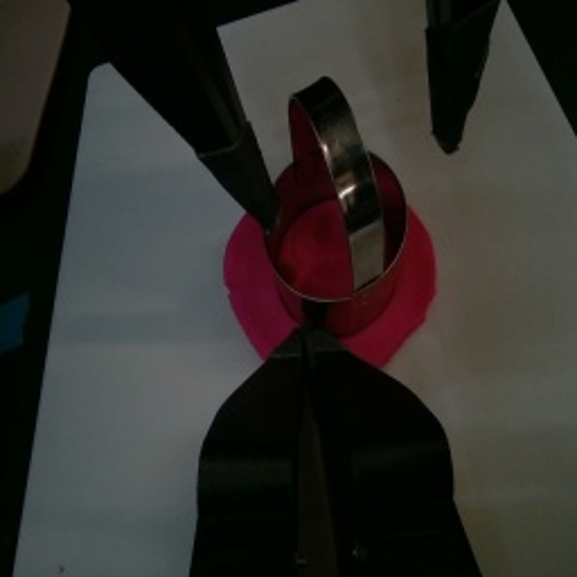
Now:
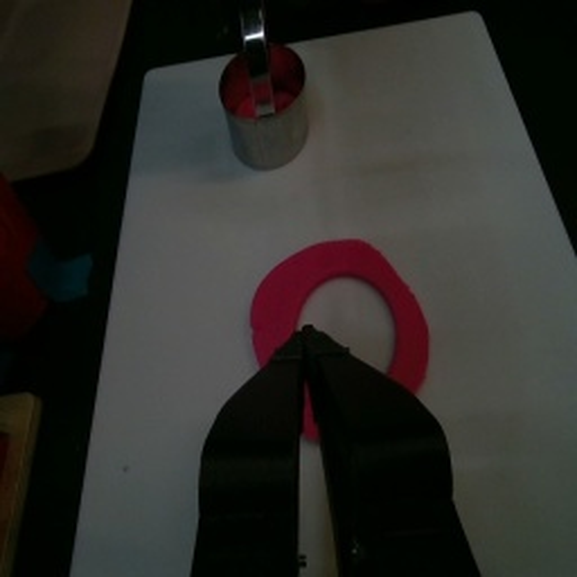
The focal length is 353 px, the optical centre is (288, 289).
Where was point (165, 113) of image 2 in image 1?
[111, 117]
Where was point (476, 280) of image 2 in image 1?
[492, 282]
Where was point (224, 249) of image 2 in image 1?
[179, 274]
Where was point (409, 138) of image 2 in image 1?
[398, 112]
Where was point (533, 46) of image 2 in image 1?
out of view
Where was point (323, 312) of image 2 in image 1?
hidden
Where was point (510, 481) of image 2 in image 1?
[557, 554]
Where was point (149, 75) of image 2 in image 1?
[95, 74]
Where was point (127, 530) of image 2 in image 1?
out of view
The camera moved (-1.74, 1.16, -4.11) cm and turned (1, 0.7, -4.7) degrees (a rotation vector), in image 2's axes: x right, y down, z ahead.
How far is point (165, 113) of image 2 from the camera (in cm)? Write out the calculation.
Same point in image 1: (111, 117)
Lens distortion: small, but non-square pixels can throw off triangulation
Depth by eye ≈ 27.6 cm
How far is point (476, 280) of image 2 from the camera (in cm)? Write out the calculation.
Same point in image 1: (492, 282)
Lens distortion: small
With the camera's turn undone = (492, 282) rotated by (-1, -0.7, 4.7) degrees = (486, 305)
Shift in y = 305 − 280 = 25 px
Pixels from centre = 305 − 289 = 16 px
Depth = (focal length × move down − pixels from centre × move ahead) / shift = (353 × 1.16 − 16 × (-4.11)) / 25 = (409.48 − (-65.76)) / 25 = 475.24 / 25 = 19.0 cm
